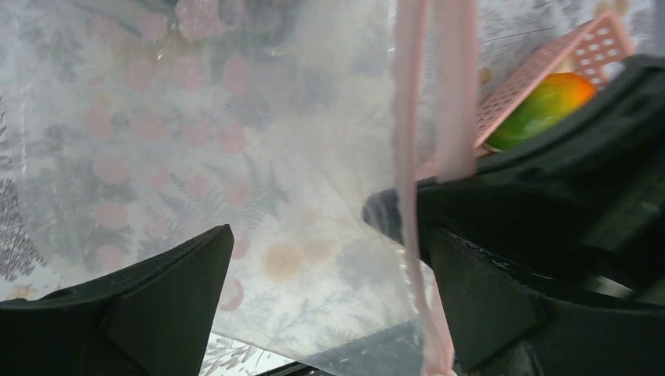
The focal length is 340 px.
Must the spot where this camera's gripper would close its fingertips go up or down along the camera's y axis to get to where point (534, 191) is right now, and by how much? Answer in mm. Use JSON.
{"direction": "up", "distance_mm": 19}

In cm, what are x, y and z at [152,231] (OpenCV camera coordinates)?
(-17.3, 3.8, 31.8)

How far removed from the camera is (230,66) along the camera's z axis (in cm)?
33.2

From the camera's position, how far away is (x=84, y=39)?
0.29m

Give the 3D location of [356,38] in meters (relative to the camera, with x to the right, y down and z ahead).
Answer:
(0.024, -0.169, 0.371)

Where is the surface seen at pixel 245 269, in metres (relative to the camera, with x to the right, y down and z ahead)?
(-0.092, 0.081, 0.346)

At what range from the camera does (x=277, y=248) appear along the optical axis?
1.168 ft

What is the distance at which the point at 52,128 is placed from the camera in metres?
0.29

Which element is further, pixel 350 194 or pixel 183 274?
pixel 350 194

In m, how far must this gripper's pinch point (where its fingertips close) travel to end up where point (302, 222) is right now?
0.22

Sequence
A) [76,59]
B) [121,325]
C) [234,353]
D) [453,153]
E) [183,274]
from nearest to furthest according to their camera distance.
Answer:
[121,325] → [183,274] → [453,153] → [76,59] → [234,353]

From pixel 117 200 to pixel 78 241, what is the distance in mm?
48

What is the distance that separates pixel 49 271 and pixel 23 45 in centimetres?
19.3

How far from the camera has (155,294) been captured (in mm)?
86

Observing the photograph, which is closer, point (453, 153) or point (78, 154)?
point (453, 153)

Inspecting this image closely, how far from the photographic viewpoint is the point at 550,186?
10.6cm

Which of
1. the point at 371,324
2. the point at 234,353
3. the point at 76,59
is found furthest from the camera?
the point at 371,324

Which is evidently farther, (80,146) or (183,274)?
(80,146)

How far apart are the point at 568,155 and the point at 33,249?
0.39 m

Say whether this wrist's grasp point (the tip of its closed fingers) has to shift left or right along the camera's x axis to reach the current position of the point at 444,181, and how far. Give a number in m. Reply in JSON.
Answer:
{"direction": "right", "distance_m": 0.049}

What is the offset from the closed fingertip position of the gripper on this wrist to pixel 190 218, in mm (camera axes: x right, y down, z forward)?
(-138, 8, 178)

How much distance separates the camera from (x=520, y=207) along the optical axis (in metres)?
0.12

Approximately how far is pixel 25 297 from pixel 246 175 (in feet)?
0.71

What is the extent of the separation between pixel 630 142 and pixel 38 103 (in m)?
0.39

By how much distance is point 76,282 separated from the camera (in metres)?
0.30

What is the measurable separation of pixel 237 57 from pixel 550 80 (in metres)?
0.33

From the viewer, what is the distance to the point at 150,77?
0.31 metres
